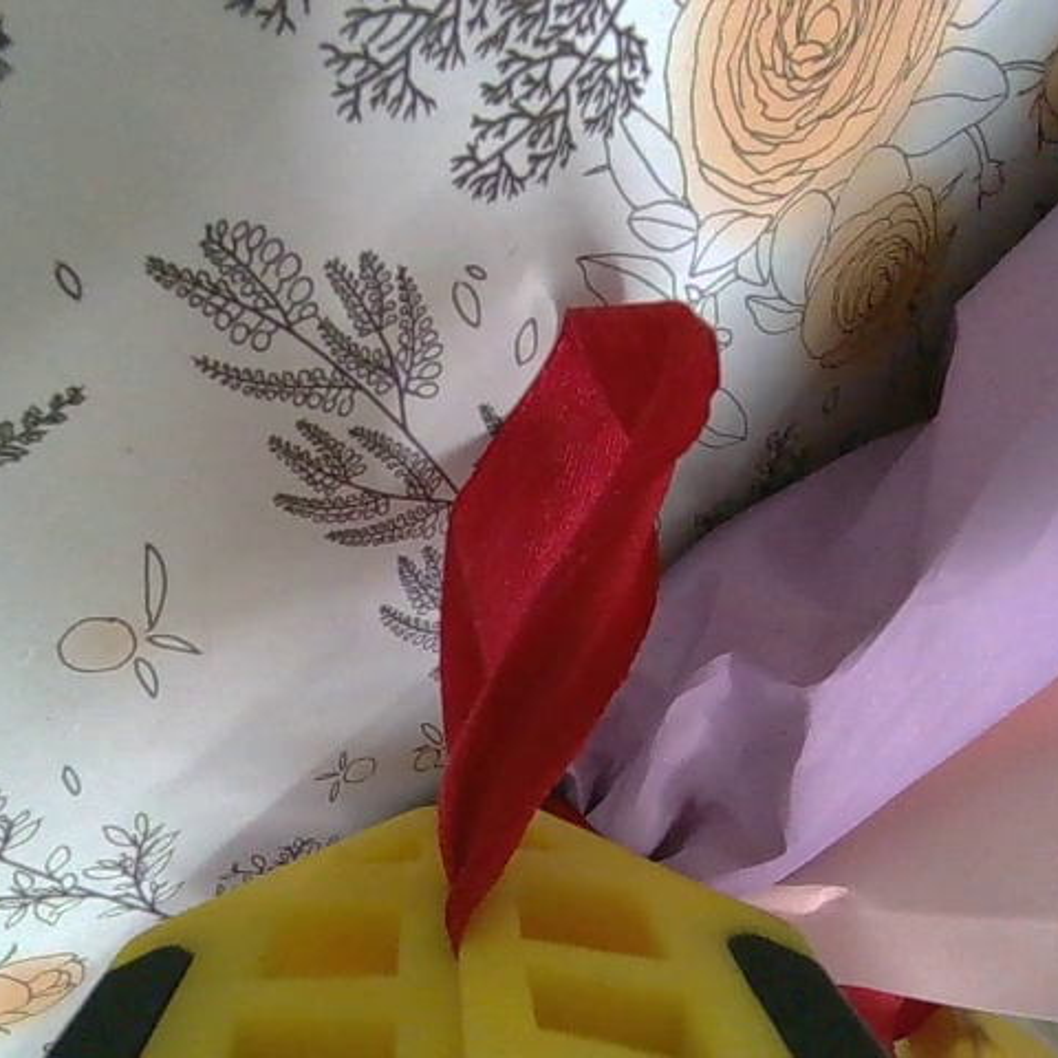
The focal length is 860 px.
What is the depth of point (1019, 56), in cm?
11.2
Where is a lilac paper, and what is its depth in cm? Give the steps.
Pixel: (854, 629)
Edge pixels: (844, 458), (1050, 679)
Apparent size = √((1050 - 844)² + (679 - 458)²) = 302 px
True size ≈ 3.9 cm
Distance = focal length · true size / apparent size = 860 · 3.9 / 302 = 11.1 cm
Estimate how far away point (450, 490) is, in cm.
10.6
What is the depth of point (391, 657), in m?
0.120
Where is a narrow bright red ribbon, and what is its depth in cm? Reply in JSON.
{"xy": [554, 556], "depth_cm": 7.7}
